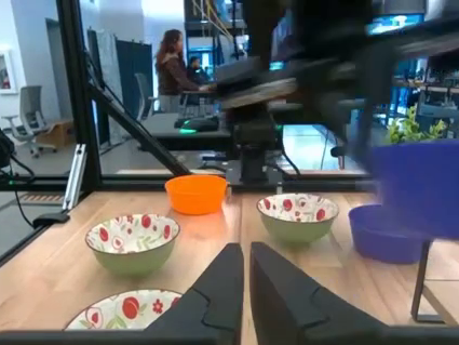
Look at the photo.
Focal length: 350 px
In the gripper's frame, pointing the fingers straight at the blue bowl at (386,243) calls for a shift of 8 inches right and 6 inches down.
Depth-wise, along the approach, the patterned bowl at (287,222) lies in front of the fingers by 13 inches.
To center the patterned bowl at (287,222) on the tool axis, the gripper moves 3 inches right and 6 inches down.
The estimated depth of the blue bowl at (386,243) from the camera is 18 inches.
